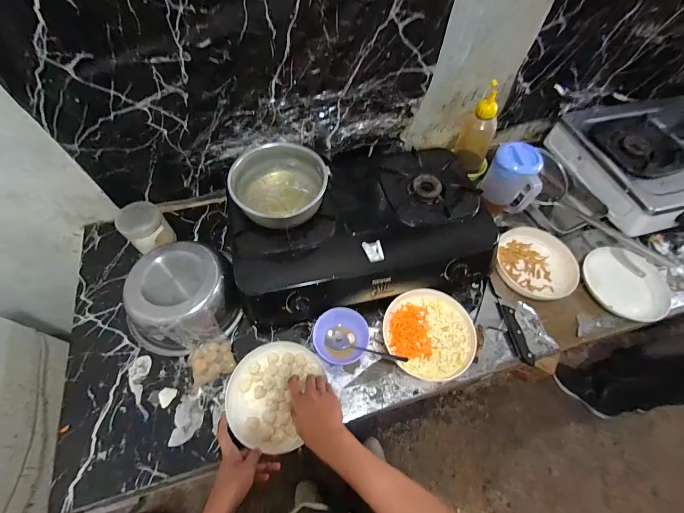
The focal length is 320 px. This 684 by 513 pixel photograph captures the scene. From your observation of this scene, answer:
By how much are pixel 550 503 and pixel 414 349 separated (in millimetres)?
1194

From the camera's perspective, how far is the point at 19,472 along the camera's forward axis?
2.408 feet

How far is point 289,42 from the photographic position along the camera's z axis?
1.905 feet

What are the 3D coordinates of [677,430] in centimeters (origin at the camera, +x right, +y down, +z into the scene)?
(135.4, 70.4, 128.5)

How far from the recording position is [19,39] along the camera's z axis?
1.576ft

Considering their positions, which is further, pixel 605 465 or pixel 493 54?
pixel 605 465

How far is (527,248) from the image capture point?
818 millimetres

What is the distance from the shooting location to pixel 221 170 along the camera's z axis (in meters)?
0.77

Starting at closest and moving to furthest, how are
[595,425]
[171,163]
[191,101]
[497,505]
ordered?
[191,101]
[171,163]
[497,505]
[595,425]

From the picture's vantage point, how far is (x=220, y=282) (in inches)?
25.50

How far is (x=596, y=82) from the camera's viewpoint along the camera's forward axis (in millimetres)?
924

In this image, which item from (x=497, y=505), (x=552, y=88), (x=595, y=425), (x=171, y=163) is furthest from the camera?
(x=595, y=425)

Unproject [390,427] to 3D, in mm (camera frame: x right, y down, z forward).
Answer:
(206, 720, 1341)

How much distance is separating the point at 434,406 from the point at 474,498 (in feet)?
1.11

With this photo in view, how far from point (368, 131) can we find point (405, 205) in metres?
0.21

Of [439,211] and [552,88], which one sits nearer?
[439,211]

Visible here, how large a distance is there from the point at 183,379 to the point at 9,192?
0.59m

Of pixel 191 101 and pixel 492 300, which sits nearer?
pixel 191 101

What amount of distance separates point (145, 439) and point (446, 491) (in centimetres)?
117.9

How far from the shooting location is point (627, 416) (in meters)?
1.34

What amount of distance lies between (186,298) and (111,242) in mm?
324

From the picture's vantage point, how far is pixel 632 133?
88.2 centimetres

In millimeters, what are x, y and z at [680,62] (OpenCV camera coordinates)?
(1008, -579, 949)
